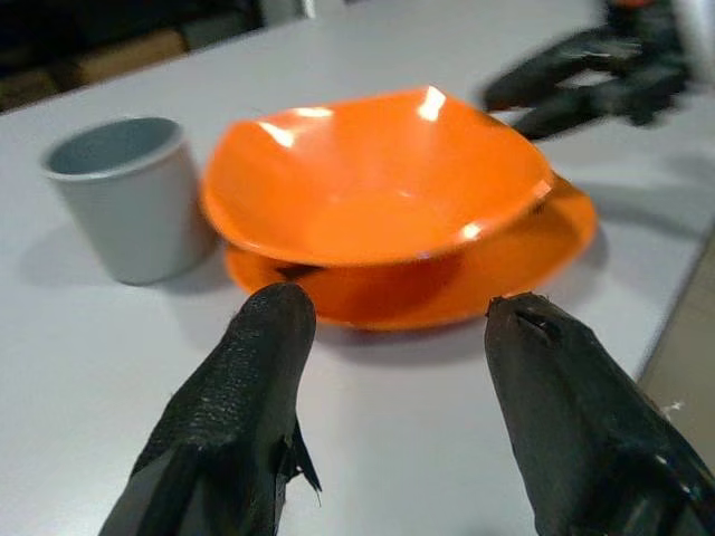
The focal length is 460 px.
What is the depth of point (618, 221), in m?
0.288
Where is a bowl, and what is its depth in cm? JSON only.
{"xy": [374, 180], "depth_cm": 32.7}
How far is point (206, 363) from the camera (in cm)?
6.8
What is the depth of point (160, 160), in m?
0.248
